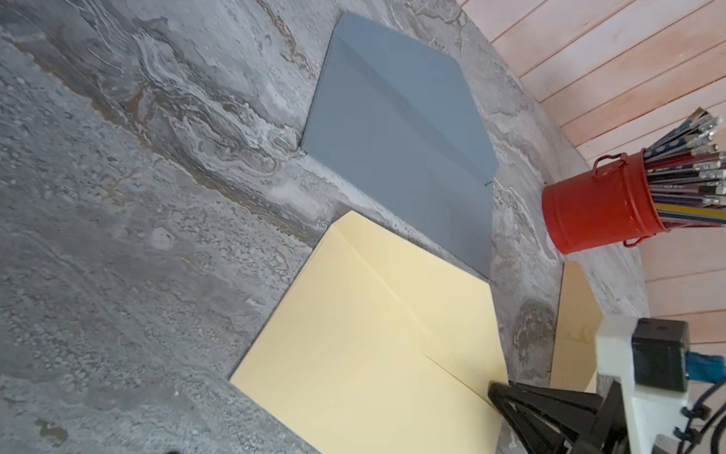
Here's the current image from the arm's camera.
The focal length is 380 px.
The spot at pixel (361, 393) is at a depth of 9 inches.
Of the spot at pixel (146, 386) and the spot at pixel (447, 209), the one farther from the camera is the spot at pixel (447, 209).
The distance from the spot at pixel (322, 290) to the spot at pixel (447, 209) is 6 inches.
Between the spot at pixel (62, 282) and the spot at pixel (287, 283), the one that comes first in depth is the spot at pixel (62, 282).
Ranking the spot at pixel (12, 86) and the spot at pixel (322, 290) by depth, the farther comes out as the spot at pixel (322, 290).
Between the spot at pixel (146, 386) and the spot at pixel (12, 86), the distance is 5 inches.
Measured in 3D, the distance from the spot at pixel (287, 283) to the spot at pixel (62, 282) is 4 inches.
